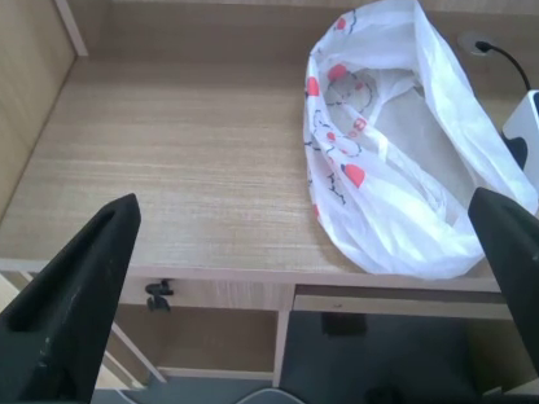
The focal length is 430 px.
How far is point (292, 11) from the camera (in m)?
0.648
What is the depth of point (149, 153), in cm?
49.0
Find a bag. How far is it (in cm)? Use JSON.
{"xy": [393, 178], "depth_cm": 38.2}
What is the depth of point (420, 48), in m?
0.468
